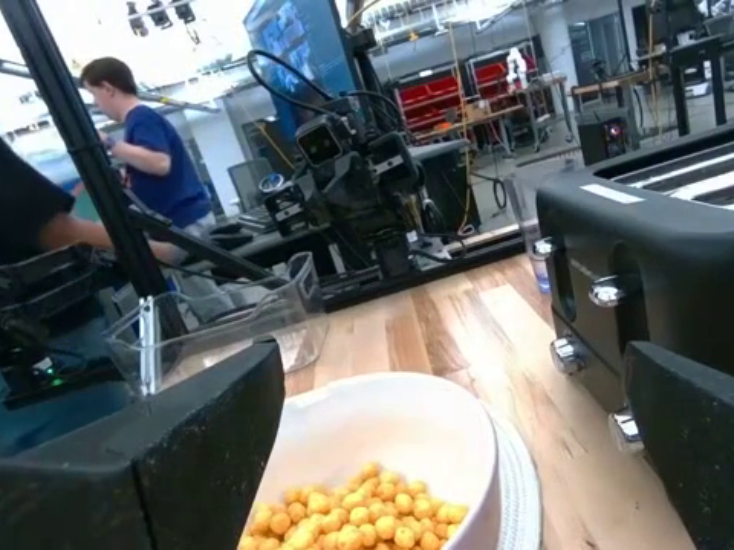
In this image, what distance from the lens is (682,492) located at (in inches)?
3.29

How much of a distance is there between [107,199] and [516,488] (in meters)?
0.646

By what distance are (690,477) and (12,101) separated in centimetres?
420.9

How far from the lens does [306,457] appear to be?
340 mm

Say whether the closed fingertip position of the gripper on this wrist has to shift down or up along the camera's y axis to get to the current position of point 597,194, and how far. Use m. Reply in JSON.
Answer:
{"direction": "up", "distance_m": 0.069}

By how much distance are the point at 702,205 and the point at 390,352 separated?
0.404 m

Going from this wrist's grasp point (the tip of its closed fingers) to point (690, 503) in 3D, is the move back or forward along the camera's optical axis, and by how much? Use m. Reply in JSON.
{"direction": "back", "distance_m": 0.026}

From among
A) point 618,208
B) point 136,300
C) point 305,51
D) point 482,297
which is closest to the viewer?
point 618,208

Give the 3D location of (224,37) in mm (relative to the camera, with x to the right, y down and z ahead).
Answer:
(-1175, -1969, 4292)

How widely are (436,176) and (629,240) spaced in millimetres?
1233

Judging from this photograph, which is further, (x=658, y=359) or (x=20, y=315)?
(x=20, y=315)

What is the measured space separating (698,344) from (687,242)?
4.6 centimetres

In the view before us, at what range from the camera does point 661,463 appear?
9.0 cm

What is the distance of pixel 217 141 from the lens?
4.498 m

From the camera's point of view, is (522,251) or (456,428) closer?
(456,428)

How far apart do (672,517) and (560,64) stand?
4.970m

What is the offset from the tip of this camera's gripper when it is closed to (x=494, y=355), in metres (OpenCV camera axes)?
(0.110, 0.062, 0.396)

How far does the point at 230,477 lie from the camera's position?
8.4cm

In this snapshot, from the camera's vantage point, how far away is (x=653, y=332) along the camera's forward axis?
0.774 ft

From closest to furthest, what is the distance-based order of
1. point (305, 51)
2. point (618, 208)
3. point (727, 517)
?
point (727, 517) → point (618, 208) → point (305, 51)

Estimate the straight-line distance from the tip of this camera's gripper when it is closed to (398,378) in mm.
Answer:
224

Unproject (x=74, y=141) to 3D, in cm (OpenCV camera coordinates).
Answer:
(-38.2, -17.5, 69.3)

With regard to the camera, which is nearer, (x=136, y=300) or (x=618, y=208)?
(x=618, y=208)

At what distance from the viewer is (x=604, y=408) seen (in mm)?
346

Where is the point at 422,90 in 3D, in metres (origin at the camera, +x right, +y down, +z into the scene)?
(0.496, -1.614, 4.417)

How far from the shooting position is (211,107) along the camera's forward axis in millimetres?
4451

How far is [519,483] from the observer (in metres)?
0.317
